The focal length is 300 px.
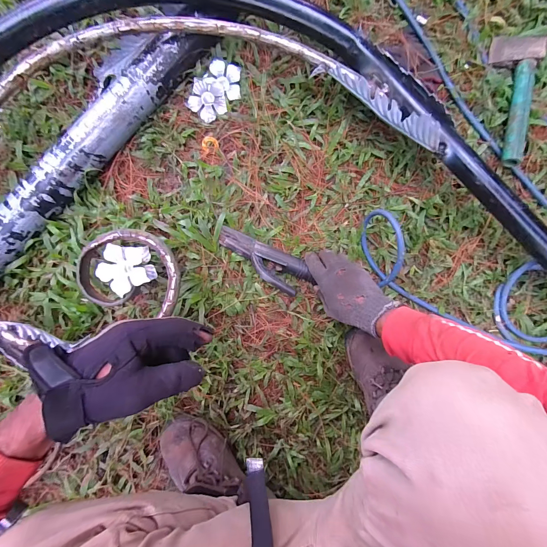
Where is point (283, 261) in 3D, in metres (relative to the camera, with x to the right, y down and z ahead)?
(0.018, -0.023, 0.572)

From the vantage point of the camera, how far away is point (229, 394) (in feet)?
1.96

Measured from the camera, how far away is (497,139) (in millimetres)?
612

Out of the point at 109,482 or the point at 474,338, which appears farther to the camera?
the point at 109,482

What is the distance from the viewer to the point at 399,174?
60.9 cm

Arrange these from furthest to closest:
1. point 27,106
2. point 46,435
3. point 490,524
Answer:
point 27,106 → point 46,435 → point 490,524

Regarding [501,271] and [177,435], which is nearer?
[177,435]

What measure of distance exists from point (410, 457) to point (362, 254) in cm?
45.0

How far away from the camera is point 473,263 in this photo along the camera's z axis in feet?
2.01

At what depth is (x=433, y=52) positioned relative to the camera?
61.2 cm

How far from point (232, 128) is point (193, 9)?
8.35 inches

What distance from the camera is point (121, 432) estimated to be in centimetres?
57.3

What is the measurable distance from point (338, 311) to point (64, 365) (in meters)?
0.39

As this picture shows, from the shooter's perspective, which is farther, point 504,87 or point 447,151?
point 504,87

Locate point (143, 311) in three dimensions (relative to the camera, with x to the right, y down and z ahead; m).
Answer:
(-0.256, 0.075, 0.587)

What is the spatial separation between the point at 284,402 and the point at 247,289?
0.24 meters

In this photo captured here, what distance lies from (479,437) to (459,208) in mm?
550

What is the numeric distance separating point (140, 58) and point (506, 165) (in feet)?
2.39

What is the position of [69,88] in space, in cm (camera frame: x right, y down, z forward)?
(-39.9, -36.3, 58.6)

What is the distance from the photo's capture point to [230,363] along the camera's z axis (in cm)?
58.6

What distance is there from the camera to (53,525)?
0.856 ft

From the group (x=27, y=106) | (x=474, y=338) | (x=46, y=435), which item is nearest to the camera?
(x=46, y=435)

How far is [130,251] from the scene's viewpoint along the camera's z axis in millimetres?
468
